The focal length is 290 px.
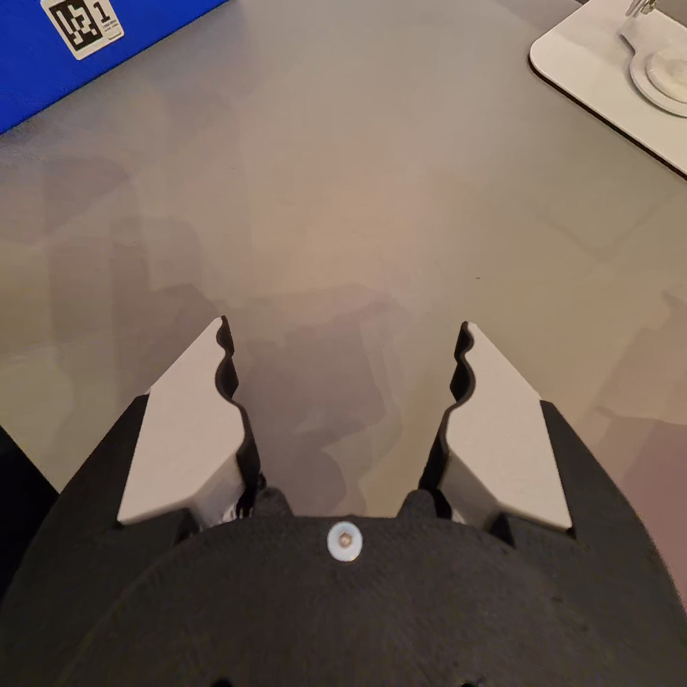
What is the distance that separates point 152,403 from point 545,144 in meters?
0.316

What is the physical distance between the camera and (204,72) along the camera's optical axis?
22.6cm

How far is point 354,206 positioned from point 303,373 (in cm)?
12.3

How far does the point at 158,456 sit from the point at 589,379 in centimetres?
22.5

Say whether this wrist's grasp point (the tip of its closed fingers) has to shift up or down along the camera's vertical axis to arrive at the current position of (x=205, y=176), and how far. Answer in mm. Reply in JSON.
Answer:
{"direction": "up", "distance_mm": 101}

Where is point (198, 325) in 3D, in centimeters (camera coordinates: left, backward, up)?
(8.7, -17.1, 1.1)

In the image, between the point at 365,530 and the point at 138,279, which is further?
the point at 138,279

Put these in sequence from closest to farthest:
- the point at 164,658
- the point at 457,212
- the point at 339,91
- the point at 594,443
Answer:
1. the point at 164,658
2. the point at 594,443
3. the point at 457,212
4. the point at 339,91

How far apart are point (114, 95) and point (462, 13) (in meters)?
0.312

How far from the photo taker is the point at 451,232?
0.202 metres

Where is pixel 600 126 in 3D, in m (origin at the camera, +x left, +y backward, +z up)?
(-0.214, -0.240, 0.180)

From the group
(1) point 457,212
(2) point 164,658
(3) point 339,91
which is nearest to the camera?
(2) point 164,658

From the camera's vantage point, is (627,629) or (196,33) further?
(196,33)

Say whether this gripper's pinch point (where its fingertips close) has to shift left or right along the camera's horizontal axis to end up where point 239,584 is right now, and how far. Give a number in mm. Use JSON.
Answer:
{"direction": "left", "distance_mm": 17}

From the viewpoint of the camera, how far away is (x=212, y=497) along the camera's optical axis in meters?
0.063

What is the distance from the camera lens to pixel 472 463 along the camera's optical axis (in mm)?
67

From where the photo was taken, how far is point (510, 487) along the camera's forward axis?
0.204 feet

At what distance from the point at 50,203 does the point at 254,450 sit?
23.2 centimetres

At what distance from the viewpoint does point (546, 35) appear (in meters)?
0.261

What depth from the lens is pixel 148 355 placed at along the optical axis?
6.47 inches

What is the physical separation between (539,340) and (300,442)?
160mm

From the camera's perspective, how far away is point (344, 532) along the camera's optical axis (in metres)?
0.052

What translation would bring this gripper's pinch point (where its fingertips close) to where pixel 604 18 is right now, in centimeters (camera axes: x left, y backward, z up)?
(-24.7, -12.2, 29.4)

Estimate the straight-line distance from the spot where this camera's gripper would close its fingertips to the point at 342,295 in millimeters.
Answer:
34

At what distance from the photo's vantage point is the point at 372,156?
21.5 cm

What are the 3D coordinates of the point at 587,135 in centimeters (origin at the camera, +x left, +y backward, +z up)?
(-20.0, -23.6, 17.0)

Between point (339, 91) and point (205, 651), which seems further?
point (339, 91)
